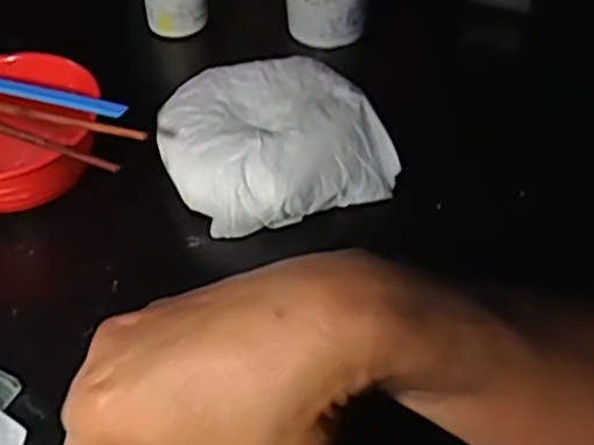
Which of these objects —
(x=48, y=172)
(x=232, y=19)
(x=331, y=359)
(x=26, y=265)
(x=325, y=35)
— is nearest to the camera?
(x=331, y=359)

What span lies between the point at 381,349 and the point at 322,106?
0.224m

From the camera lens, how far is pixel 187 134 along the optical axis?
1.429 ft

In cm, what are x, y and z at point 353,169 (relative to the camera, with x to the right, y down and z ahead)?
(3.1, -2.9, 43.7)

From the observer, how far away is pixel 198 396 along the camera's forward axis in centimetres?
25.0

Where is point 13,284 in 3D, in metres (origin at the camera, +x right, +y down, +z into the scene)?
(-0.174, 0.038, 0.469)

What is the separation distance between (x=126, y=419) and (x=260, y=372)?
50 mm

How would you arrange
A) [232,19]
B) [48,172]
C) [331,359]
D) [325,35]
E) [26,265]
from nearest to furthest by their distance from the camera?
[331,359] → [48,172] → [26,265] → [325,35] → [232,19]

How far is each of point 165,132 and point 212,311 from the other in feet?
0.689

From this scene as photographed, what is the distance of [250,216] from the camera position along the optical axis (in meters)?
0.418

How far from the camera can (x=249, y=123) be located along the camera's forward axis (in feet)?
1.466

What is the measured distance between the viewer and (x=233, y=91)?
0.465m

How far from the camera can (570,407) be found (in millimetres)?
273

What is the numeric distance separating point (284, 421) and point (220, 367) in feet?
0.087

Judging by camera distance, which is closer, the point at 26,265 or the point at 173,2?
the point at 26,265

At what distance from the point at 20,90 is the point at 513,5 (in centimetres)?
34.5

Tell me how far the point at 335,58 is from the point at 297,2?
11.37 inches

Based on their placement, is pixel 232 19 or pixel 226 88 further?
pixel 232 19

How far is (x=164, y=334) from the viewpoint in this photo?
264mm

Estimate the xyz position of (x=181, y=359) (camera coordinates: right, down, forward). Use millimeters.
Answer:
(-38, 45, 254)

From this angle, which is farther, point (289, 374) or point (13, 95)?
point (13, 95)

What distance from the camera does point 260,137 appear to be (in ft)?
1.382

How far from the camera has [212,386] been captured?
24.9 cm
